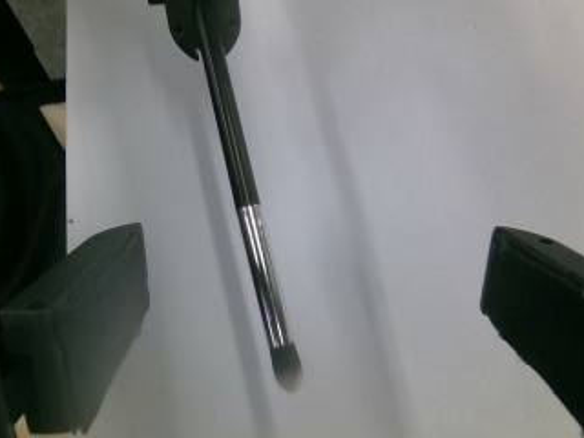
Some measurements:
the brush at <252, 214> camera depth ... 11cm
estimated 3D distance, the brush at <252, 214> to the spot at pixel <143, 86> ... 13cm
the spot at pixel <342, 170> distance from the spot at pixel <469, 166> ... 6cm
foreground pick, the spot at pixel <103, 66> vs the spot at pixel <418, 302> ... The spot at pixel <418, 302>
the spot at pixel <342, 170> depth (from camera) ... 19cm
